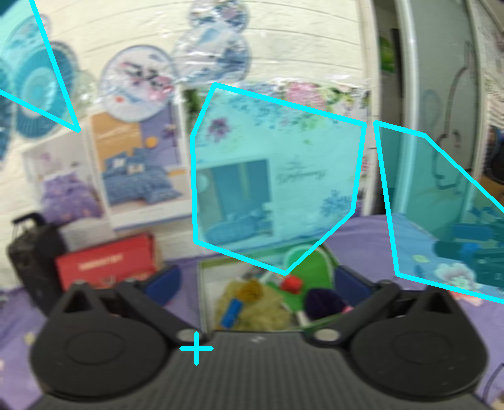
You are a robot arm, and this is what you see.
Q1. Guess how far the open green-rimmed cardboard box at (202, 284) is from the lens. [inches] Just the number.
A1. 17.7

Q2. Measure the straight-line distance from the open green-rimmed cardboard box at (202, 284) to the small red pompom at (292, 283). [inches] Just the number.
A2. 7.1

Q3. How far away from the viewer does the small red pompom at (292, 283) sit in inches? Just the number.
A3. 17.2

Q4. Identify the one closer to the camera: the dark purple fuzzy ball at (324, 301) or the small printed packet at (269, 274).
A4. dark purple fuzzy ball

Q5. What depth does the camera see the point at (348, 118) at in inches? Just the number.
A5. 21.0

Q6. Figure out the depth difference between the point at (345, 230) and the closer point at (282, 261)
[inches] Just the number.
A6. 4.2

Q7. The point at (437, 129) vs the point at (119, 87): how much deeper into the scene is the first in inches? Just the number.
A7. 12.6

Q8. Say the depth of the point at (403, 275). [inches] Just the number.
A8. 18.9

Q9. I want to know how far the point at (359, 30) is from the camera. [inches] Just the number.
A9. 18.2

